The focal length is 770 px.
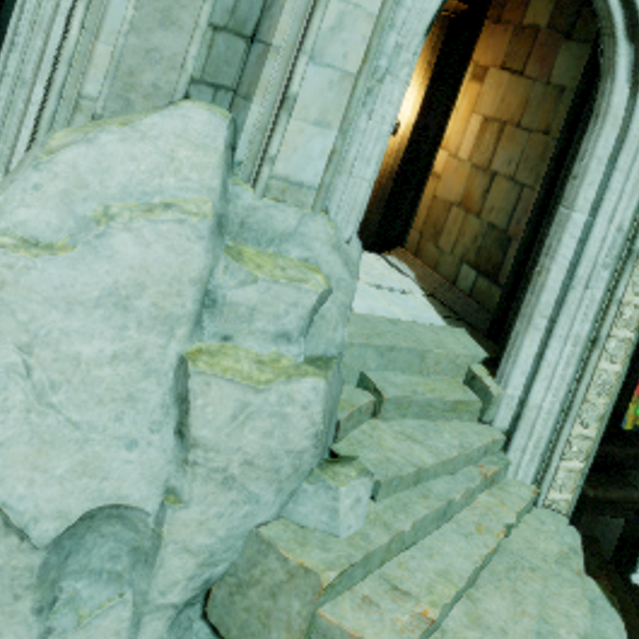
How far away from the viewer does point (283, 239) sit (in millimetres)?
6213

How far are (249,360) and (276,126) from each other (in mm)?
1761

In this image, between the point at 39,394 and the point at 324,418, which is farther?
the point at 324,418

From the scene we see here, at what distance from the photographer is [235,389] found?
5.54 meters

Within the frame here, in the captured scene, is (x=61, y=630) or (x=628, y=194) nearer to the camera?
(x=61, y=630)

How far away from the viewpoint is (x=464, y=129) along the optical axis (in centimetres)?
1189

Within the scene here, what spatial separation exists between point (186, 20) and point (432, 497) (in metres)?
4.62

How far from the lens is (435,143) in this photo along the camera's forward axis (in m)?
12.5

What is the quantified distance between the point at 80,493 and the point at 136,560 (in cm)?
79

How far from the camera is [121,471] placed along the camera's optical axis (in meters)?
5.57

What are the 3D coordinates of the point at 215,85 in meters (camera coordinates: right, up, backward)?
(-0.86, 1.96, -6.32)

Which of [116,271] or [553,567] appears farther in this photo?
[553,567]

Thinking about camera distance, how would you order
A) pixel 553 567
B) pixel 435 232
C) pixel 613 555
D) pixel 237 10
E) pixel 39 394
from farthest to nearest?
1. pixel 435 232
2. pixel 613 555
3. pixel 553 567
4. pixel 237 10
5. pixel 39 394

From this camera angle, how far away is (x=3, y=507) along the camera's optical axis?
5263mm

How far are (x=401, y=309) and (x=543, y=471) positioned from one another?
282cm

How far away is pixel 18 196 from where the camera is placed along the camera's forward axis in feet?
17.6

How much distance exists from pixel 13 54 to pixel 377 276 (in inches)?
235

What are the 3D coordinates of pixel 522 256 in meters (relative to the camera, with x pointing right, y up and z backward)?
(2.53, 0.80, -9.41)

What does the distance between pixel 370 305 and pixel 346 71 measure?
456 centimetres

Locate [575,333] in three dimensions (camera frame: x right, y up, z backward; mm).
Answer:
(2764, -133, -8233)

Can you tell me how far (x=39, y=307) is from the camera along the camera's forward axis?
5208 mm

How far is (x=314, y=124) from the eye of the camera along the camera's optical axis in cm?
599

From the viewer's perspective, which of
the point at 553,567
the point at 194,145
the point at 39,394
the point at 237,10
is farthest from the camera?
the point at 553,567
